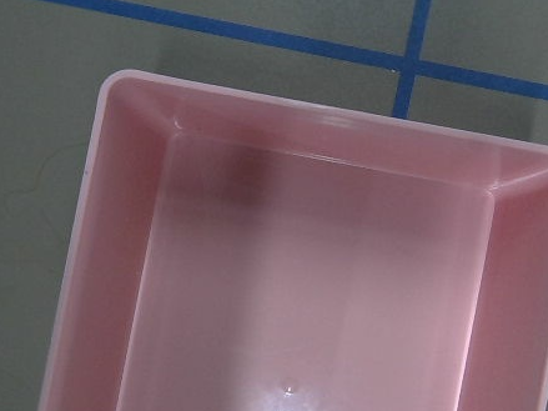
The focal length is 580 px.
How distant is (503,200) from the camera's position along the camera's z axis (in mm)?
363

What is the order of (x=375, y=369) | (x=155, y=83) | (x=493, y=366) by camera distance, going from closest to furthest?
(x=155, y=83) < (x=493, y=366) < (x=375, y=369)

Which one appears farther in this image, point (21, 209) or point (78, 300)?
point (21, 209)

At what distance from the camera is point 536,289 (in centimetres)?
29.9

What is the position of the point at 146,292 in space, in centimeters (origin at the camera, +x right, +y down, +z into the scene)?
(-8.5, 5.8, 38.5)

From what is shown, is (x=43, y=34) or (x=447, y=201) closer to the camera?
(x=447, y=201)

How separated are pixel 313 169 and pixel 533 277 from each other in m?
0.152

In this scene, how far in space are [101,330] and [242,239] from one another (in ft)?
0.345

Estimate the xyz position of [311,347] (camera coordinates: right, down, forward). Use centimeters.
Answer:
(2.5, 9.4, 37.6)

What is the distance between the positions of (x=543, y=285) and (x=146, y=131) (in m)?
0.239

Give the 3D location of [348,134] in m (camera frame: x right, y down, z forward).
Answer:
(0.041, -0.039, 0.317)

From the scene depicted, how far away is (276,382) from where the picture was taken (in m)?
0.376

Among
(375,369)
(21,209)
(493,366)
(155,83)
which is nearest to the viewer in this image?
(155,83)

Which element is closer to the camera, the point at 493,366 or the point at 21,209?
the point at 493,366

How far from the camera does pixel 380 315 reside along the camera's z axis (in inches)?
14.76

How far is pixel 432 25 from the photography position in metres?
0.388

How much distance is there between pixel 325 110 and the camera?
287 millimetres

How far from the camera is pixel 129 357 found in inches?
15.07

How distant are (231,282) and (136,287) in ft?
0.204

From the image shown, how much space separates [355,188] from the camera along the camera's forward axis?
0.381 metres

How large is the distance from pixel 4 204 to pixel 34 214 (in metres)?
0.022

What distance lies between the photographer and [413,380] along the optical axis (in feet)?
1.216

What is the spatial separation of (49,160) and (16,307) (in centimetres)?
10.2
